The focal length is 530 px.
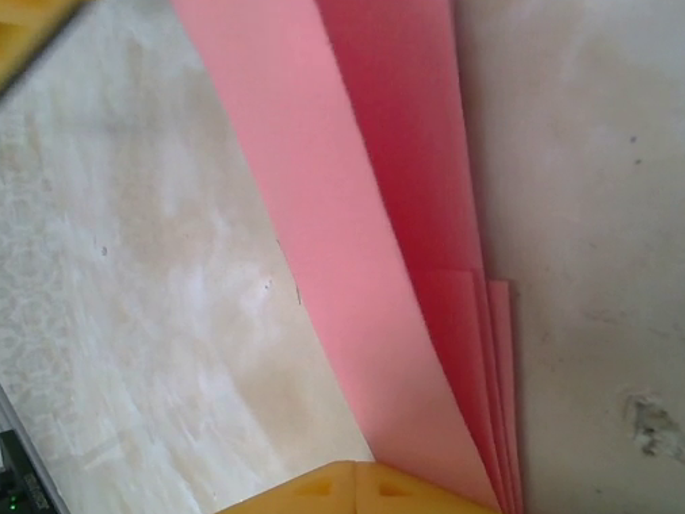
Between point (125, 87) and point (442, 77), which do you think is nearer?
point (442, 77)

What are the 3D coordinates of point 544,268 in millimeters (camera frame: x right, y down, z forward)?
(25, 1, 64)

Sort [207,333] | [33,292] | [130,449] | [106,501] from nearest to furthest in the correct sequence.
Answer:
1. [207,333]
2. [130,449]
3. [106,501]
4. [33,292]

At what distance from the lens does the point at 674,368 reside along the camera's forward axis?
54mm

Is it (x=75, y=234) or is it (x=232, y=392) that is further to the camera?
(x=75, y=234)

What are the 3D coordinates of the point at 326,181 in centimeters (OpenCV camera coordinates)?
(-0.2, -1.2, 8.5)

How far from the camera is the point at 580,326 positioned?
6.1 centimetres

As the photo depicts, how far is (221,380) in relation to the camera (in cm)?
13.4

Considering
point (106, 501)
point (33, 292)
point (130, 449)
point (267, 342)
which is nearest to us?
point (267, 342)

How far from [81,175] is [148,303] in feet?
0.21

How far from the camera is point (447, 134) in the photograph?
70mm

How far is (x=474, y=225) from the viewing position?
70 mm

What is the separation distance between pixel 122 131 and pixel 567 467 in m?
0.15

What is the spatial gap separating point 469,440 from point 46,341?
26.8 centimetres

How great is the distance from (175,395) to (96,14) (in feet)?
0.38

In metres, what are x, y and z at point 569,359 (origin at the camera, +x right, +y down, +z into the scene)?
(0.027, 0.012, 0.063)

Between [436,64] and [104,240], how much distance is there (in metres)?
0.15

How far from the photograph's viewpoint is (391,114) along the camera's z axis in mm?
74

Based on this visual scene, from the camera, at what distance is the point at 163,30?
132mm

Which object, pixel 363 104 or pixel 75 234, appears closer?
pixel 363 104

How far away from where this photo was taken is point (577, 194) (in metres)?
0.06

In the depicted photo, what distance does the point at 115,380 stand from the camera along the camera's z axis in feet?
0.65

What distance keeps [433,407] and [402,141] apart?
38 millimetres
